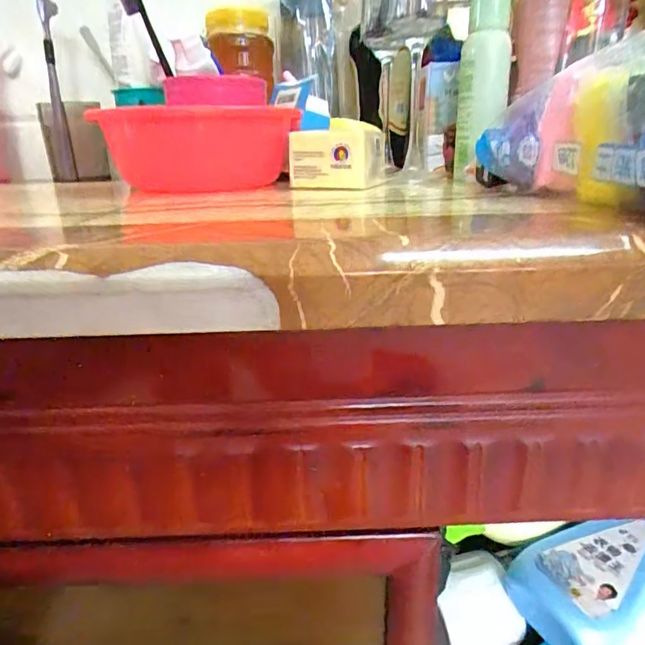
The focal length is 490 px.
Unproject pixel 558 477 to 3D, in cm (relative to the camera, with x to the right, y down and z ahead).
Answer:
(12.7, 8.4, 26.6)

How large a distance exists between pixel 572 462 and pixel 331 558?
14.5cm

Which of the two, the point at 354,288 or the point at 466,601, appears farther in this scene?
the point at 466,601

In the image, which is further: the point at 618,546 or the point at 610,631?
the point at 618,546

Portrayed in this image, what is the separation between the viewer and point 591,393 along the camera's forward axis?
0.803ft

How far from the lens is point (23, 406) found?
23.4 cm

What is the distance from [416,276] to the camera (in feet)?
0.692

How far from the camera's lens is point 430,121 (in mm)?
538

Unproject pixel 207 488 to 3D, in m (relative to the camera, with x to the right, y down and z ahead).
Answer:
(-0.061, 0.088, 0.262)

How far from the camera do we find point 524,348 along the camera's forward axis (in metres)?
0.229

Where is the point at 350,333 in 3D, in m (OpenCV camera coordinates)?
(0.013, 0.005, 0.221)

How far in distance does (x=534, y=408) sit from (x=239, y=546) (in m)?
0.178

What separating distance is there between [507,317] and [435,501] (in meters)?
0.113

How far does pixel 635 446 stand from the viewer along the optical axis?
0.860 ft

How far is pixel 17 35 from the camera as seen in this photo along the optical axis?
0.547 meters

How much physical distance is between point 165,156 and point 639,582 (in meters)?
0.485

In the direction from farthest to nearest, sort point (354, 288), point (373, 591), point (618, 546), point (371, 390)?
point (618, 546), point (373, 591), point (371, 390), point (354, 288)

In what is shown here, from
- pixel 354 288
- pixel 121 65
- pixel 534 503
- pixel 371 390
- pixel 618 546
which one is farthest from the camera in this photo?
pixel 121 65

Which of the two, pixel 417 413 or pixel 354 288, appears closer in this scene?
pixel 354 288

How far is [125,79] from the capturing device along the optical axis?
53.6 centimetres

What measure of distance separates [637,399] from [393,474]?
0.128 m

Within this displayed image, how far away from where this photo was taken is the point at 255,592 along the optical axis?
0.298 metres

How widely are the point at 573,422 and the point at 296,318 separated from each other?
0.504 feet
